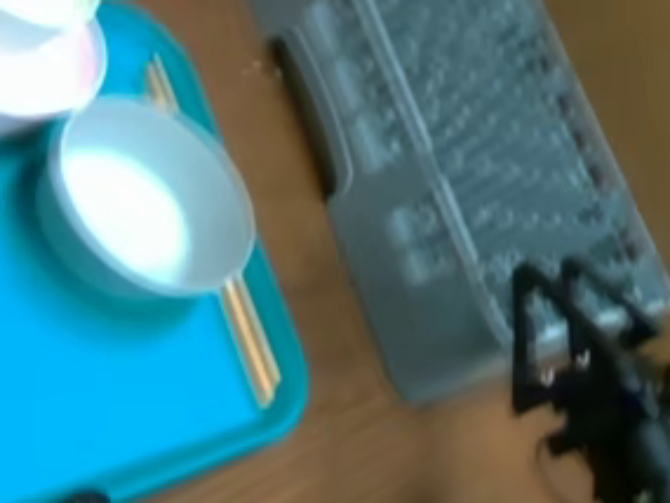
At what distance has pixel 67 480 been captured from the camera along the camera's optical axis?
38.3 centimetres

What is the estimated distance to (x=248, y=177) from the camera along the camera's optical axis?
584 millimetres

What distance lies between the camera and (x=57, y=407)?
0.40m

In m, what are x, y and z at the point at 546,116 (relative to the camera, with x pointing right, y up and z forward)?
(0.258, 0.166, 0.907)

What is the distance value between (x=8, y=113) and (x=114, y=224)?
0.09m

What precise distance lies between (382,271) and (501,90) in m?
0.34

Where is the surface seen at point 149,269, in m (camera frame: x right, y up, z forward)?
(-0.103, -0.010, 0.468)

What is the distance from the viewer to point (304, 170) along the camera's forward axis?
641mm

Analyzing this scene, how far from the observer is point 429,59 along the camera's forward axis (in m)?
0.73

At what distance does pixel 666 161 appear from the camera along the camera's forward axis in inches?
36.24

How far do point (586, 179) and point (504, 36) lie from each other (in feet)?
0.67

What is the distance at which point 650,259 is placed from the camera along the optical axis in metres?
0.90

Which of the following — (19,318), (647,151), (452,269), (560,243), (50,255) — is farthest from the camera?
(647,151)

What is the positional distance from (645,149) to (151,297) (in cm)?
72.0

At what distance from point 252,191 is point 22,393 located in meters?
0.24

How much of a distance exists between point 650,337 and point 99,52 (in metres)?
0.36

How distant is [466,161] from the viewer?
2.263 feet

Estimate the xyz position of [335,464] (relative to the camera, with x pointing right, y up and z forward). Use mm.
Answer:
(2, -140, 511)

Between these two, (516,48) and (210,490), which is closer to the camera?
(210,490)

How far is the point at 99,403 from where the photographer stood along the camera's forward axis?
413mm

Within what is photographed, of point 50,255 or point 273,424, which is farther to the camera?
point 273,424

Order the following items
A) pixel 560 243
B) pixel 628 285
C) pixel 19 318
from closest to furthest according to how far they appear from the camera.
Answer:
pixel 19 318
pixel 560 243
pixel 628 285

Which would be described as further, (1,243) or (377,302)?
(377,302)
